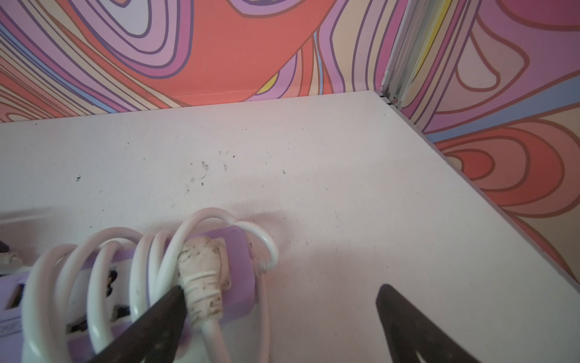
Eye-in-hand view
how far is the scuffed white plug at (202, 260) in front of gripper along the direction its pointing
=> 0.9 centimetres
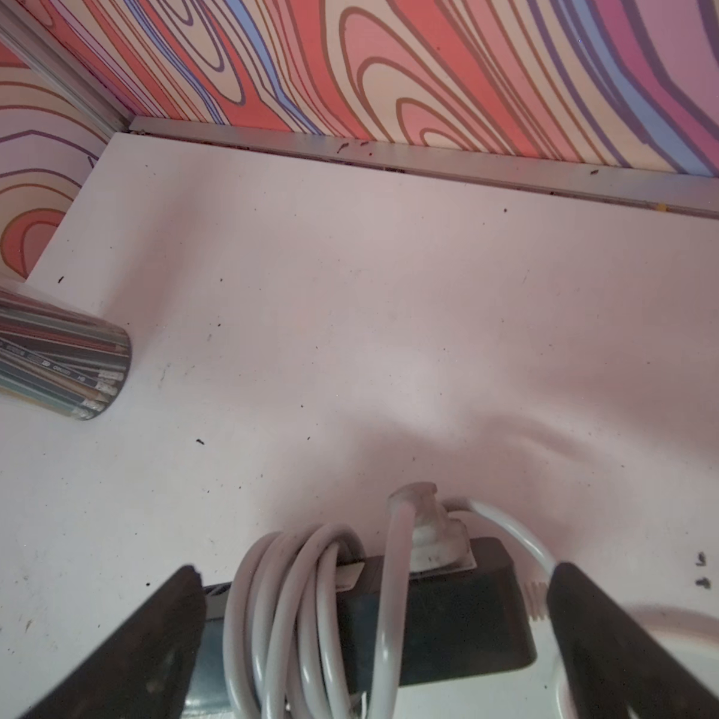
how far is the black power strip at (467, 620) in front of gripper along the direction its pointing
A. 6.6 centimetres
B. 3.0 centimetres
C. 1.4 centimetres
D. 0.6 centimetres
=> B. 3.0 centimetres
